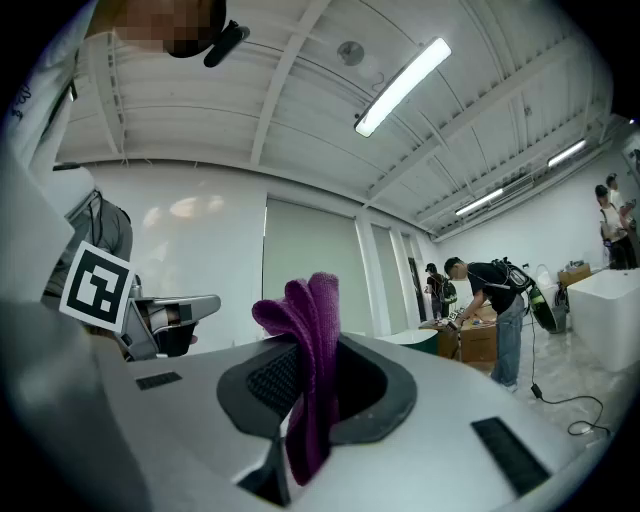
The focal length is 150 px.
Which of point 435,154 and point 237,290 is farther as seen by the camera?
point 435,154

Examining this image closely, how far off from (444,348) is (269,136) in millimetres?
3451

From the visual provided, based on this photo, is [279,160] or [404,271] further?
[404,271]

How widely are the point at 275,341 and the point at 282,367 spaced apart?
17mm

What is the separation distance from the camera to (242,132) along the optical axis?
127.4cm

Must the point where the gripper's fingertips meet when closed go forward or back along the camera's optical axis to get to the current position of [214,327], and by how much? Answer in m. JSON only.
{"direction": "forward", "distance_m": 0.965}

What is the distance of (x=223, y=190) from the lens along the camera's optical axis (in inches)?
58.50

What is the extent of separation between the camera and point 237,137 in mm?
1313

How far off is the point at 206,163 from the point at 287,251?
156.0cm

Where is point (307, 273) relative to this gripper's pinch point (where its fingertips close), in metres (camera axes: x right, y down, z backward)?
(-0.163, 0.146, -1.748)

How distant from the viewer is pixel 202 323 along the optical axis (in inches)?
40.54

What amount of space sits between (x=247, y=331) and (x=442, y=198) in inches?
159.99

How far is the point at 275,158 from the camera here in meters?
1.694

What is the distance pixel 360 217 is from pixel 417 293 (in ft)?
6.781

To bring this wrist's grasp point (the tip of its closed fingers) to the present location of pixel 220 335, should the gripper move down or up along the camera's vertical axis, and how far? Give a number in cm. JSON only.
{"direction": "down", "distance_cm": 61.5}

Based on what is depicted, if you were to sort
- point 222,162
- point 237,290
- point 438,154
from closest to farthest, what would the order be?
point 237,290 → point 222,162 → point 438,154

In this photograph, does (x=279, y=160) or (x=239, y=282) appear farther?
(x=279, y=160)

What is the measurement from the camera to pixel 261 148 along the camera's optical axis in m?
1.400

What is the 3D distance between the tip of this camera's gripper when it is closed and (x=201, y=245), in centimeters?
159.6

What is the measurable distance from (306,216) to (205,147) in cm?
158.8

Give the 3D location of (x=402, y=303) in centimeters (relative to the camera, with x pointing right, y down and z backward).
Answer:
(151.1, 85.9, -256.5)

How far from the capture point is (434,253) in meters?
3.713

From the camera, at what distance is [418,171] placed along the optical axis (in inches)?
79.45

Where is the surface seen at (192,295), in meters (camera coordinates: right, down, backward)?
(-1.112, 0.329, -1.059)

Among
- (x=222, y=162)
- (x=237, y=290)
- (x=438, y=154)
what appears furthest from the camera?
(x=438, y=154)

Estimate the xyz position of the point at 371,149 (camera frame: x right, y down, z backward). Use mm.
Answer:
(660, -1420, -1694)

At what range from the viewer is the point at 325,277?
3.96 inches
